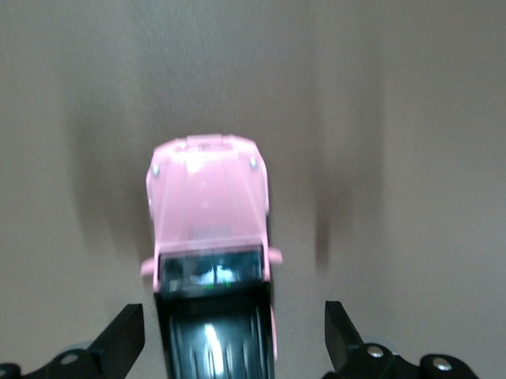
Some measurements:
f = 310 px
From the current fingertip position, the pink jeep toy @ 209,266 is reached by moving 0.9 cm left, 3.3 cm up and 2.8 cm back.
